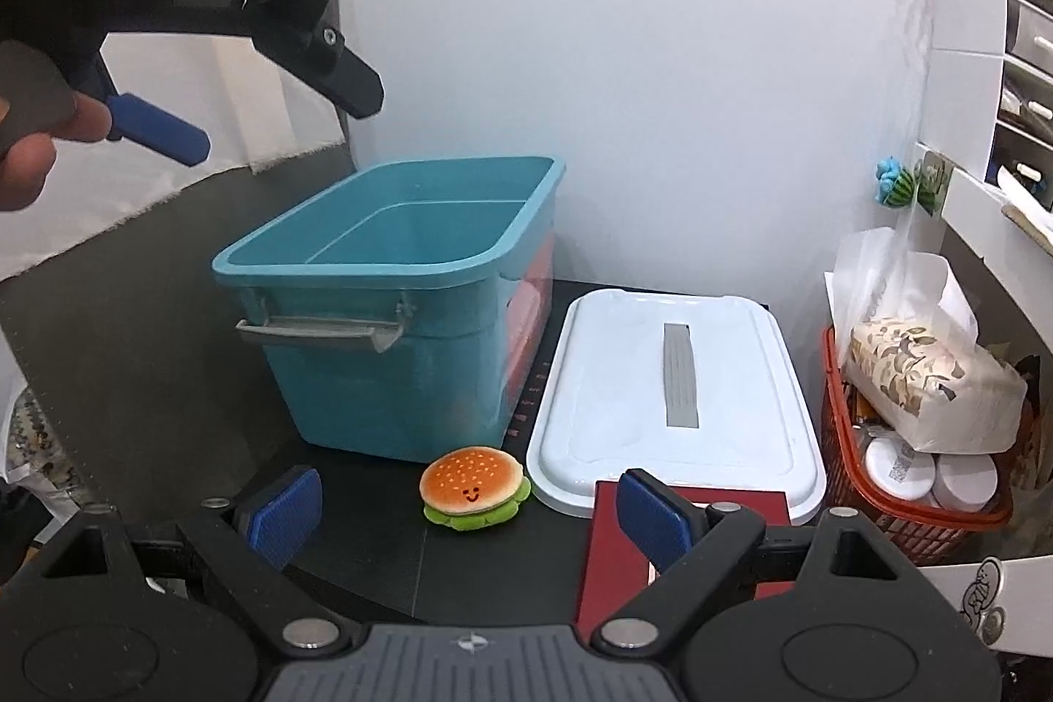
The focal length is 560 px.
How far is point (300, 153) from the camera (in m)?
0.470
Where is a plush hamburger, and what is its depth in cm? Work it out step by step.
Position in the image: (478, 486)
Opposite edges: (423, 501), (523, 474)
Size in the image = √((523 - 423)² + (501 - 474)²) = 104 px
Actual size ≈ 5.8 cm
Depth = focal length · actual size / size in the image = 560 · 5.8 / 104 = 31.2 cm
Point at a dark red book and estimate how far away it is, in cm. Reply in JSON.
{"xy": [615, 566], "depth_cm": 23.7}
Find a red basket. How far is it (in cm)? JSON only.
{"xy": [927, 533], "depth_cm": 23.4}
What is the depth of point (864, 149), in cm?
39.8
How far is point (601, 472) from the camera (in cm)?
31.4
